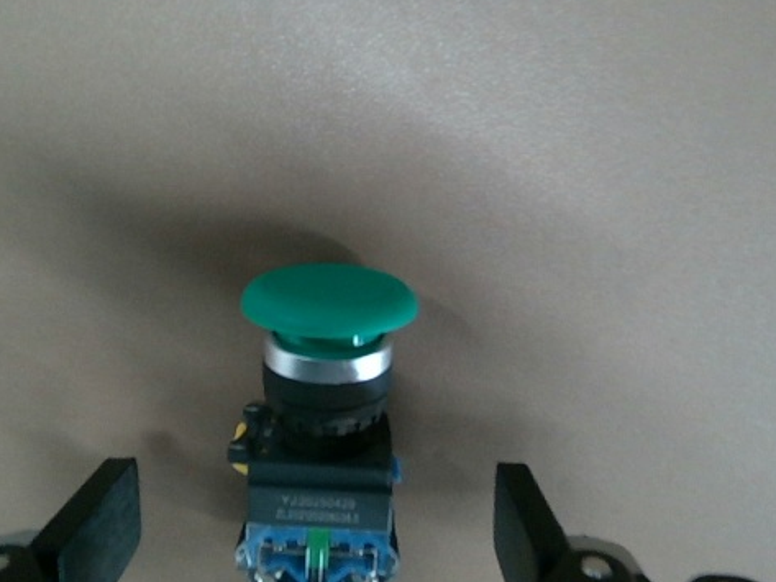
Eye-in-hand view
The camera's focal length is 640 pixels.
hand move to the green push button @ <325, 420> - right 0 in, up 1 in and back 1 in
